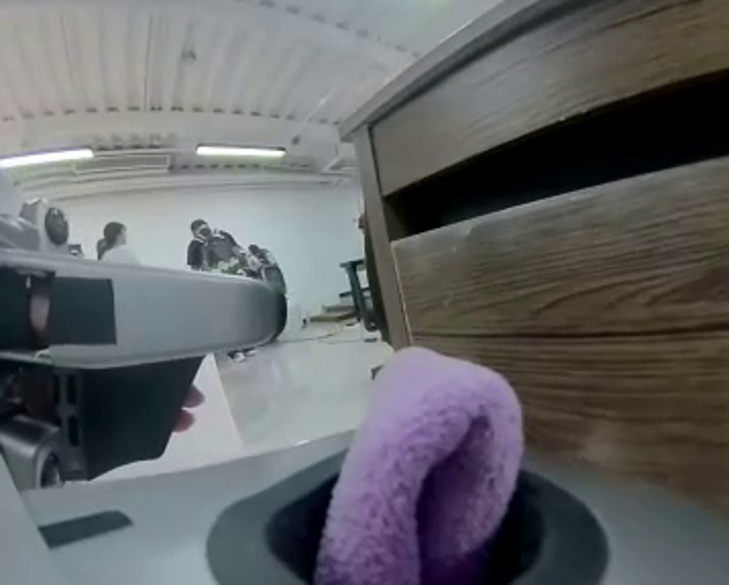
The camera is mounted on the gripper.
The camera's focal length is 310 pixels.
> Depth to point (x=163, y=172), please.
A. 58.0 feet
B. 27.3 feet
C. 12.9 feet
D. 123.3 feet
C. 12.9 feet
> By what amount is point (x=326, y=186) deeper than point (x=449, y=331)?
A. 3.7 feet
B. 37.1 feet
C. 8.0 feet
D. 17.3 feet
D. 17.3 feet
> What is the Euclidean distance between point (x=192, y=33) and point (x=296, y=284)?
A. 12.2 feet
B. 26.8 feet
A. 12.2 feet
